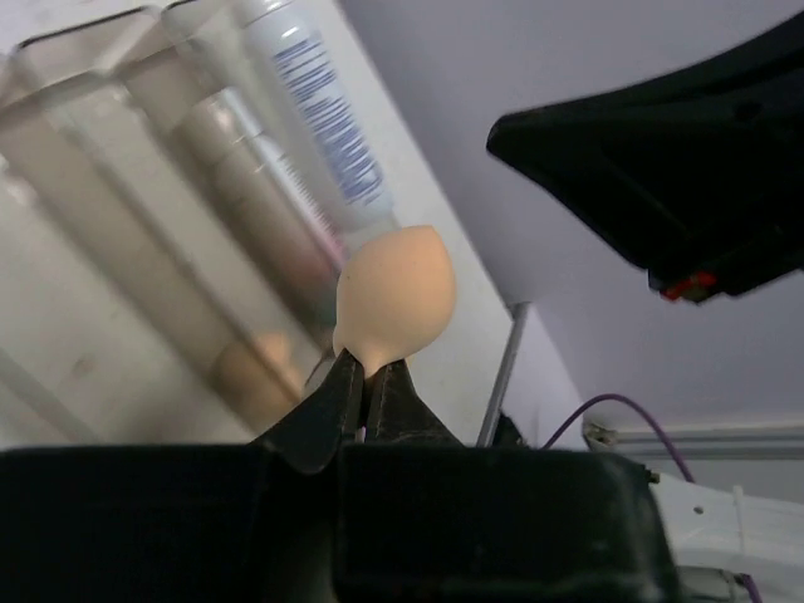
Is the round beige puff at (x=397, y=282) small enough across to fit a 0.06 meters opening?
yes

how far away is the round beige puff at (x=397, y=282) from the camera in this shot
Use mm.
The depth is 121 millimeters.

